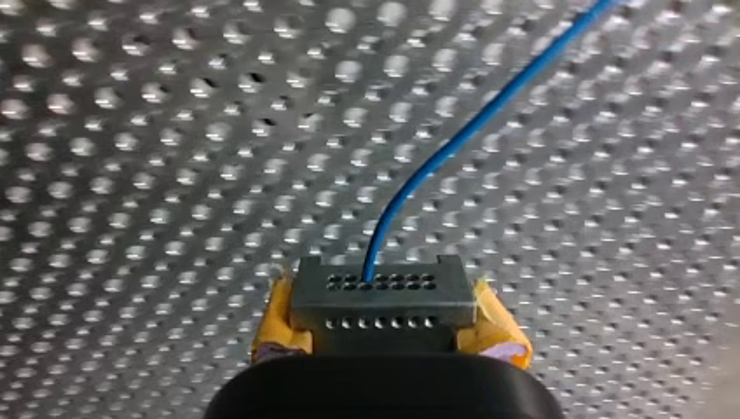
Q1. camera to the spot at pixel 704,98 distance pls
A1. 9.1in or so.

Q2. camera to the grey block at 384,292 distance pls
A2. 4.8in or so.

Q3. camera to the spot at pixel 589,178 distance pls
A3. 9.9in or so.

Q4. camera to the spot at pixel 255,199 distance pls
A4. 9.9in or so.

